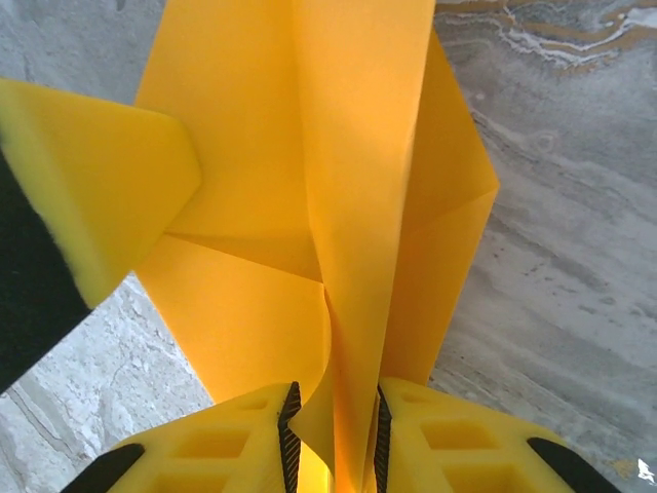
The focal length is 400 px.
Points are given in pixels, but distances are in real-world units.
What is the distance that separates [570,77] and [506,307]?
0.05 m

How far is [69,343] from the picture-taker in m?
0.17

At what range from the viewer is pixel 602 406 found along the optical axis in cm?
8.6

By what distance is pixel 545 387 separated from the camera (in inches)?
3.57

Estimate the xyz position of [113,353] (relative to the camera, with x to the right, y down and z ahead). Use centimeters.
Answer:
(-8.4, 4.2, 15.5)

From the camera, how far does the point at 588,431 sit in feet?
0.29

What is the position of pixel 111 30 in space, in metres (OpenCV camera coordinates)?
(-0.074, -0.073, 0.134)

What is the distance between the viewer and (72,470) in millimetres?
177

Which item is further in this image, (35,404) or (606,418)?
(35,404)

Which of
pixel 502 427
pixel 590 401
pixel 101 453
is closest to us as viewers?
pixel 502 427

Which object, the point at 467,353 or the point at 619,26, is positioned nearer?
the point at 619,26

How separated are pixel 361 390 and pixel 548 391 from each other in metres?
0.04

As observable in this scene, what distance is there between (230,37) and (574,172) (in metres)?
0.08

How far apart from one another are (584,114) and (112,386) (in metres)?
0.18

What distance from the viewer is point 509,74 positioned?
0.09 meters

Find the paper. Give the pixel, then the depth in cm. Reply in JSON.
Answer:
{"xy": [308, 154], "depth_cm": 9.1}

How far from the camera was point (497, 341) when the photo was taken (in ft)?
0.31

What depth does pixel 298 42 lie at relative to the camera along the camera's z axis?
87 millimetres
